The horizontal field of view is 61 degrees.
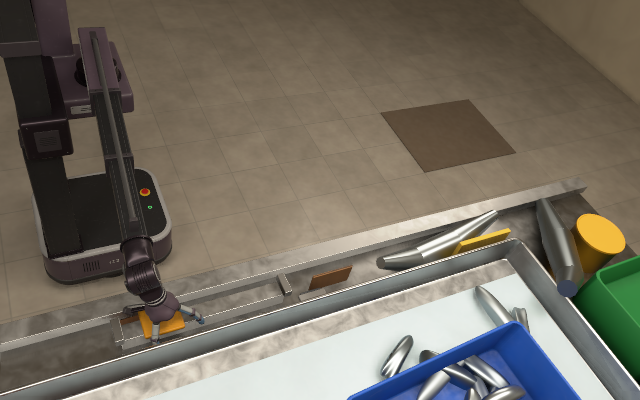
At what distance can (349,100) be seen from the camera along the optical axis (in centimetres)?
388.4

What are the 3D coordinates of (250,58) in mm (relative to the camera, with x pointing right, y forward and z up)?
(-505, 3982, 1028)

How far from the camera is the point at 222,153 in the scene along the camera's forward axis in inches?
129.14

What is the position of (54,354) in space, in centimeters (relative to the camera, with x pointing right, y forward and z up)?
(-70.9, 146.3, -41.3)

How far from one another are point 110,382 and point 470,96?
3.525m

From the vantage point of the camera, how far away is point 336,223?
309.3 cm

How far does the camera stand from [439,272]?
183.4 cm

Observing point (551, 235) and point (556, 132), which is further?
point (556, 132)

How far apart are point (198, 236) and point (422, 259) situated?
55.32 inches

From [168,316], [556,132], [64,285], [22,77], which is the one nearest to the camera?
[168,316]

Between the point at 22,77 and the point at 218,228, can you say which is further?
the point at 218,228

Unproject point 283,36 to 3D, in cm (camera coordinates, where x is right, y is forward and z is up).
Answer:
(-28.4, 426.3, 127.2)

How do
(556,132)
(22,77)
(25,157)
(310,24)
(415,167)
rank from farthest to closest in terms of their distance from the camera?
1. (310,24)
2. (556,132)
3. (415,167)
4. (25,157)
5. (22,77)

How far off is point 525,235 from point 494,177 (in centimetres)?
158.5

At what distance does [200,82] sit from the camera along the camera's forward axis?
3.684 metres

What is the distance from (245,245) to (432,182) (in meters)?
1.314

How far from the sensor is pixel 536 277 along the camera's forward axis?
1.880 meters

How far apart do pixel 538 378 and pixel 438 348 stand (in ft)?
0.935

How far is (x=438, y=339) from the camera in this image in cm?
166.9

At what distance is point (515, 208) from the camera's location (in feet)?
7.166

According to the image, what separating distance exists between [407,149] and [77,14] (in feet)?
8.309

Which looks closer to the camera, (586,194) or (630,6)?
(586,194)

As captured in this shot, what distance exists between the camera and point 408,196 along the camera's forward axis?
11.008 feet
